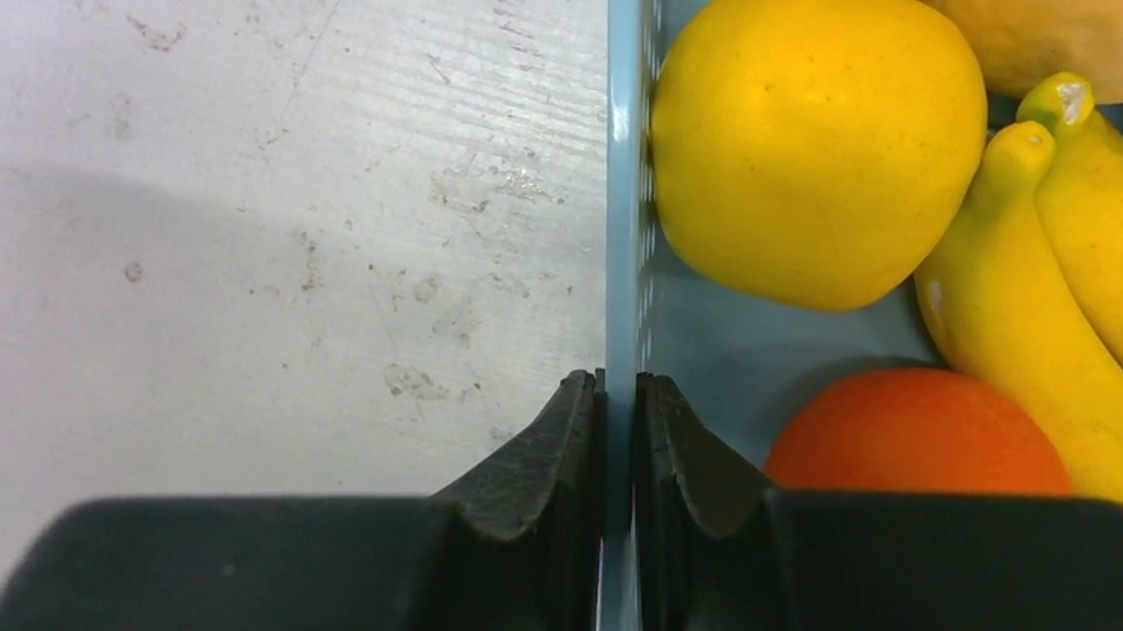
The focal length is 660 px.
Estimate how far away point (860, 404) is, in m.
0.158
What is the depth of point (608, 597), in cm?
12.4
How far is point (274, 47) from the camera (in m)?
0.202
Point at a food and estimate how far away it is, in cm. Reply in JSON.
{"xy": [821, 104], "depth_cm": 11.6}
